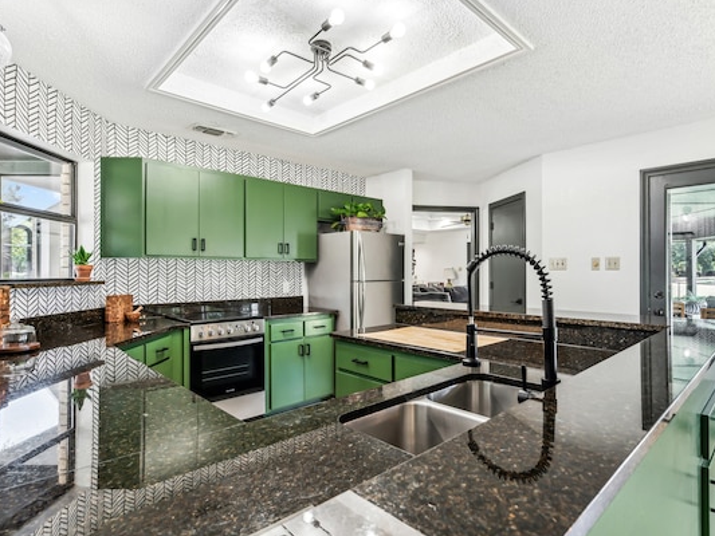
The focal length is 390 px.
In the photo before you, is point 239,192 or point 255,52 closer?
point 255,52

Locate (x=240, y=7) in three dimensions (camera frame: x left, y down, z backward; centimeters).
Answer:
(56, -126, -189)

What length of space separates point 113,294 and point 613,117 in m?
4.17

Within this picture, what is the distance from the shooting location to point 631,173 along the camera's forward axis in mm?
3290

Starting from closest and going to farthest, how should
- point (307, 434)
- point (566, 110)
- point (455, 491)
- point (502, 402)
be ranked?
1. point (455, 491)
2. point (307, 434)
3. point (502, 402)
4. point (566, 110)

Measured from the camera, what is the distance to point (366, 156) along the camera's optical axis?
3.94 metres

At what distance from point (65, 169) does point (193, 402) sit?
278 cm

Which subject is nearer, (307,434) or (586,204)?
(307,434)

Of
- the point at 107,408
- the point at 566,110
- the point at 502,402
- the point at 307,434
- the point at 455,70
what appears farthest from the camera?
the point at 566,110

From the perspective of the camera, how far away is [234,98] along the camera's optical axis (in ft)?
9.30

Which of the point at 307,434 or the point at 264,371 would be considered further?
the point at 264,371

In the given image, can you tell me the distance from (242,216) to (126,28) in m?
1.80

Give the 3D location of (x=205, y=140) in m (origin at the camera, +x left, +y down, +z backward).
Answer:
(1.35, -1.15, -3.53)

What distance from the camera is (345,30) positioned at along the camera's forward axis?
6.65 feet

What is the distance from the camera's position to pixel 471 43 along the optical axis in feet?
7.02

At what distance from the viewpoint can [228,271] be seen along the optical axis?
3.84 meters

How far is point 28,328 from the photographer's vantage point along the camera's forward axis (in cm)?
192

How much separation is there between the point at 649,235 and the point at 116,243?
14.4ft

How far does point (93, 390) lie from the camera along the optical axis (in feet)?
3.87

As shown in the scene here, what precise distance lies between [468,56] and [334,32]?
775mm

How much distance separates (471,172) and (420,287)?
5140 millimetres

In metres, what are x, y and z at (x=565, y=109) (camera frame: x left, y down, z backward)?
(-1.53, -1.17, -2.75)

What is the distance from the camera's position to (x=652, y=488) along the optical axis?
755 mm
